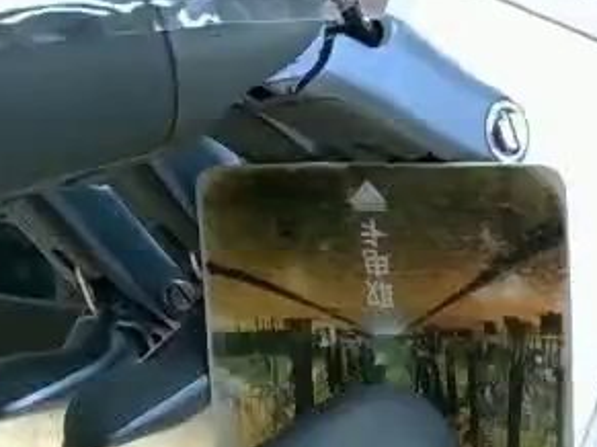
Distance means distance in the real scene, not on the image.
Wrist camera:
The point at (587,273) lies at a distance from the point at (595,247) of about 14 millimetres.
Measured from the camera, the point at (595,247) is 427 millimetres away.
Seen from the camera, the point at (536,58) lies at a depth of 378 millimetres.
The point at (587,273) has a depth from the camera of 430 millimetres.
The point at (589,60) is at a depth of 389 millimetres.
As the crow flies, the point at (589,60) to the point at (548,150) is 43 millimetres.
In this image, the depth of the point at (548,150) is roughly 396 millimetres.
